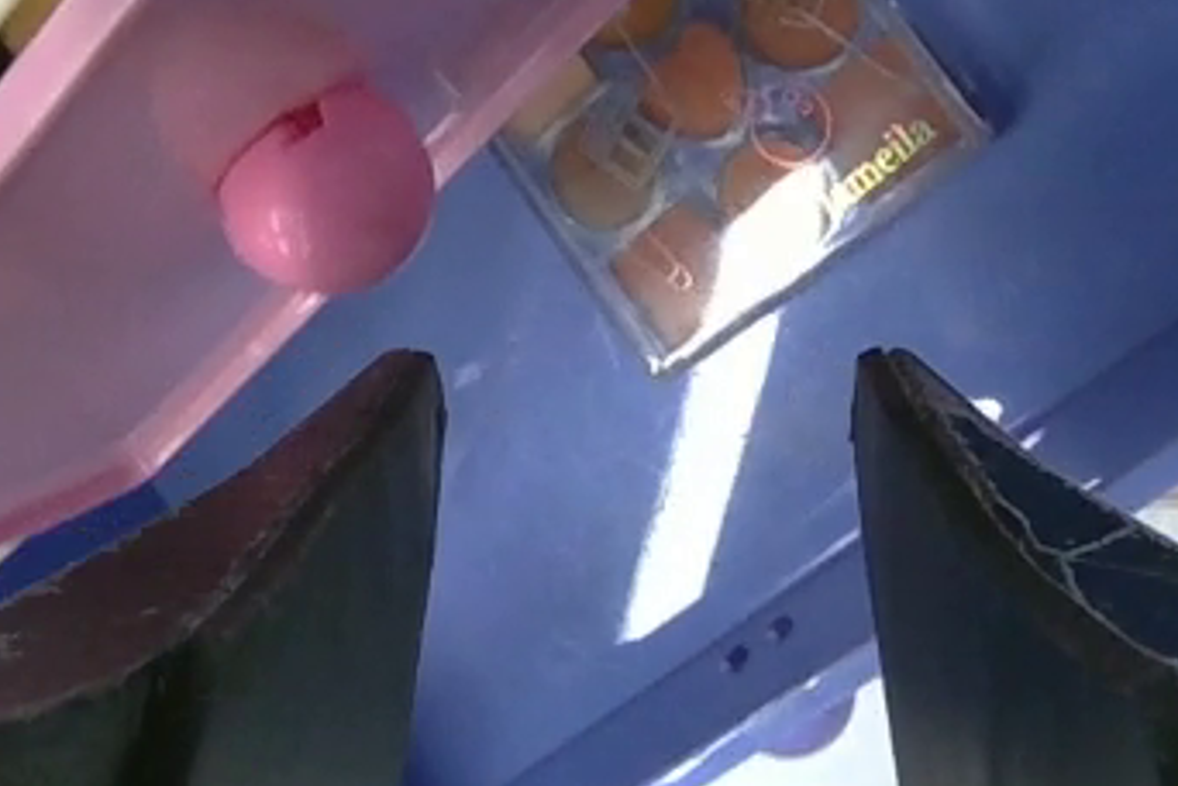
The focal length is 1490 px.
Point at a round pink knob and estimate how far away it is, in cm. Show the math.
Pixel: (325, 187)
Edges: (234, 250), (422, 149)
Apparent size = sqrt((422 - 234)**2 + (250 - 149)**2) = 213 px
Actual size ~ 1.9 cm
Distance = focal length * actual size / apparent size = 1490 * 1.9 / 213 = 13.3 cm
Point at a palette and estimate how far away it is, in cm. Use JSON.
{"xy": [752, 118], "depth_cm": 23.0}
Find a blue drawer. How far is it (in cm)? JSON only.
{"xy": [1176, 39], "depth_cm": 20.2}
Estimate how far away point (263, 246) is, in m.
0.129
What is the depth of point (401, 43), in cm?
13.0
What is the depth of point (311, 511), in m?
0.098
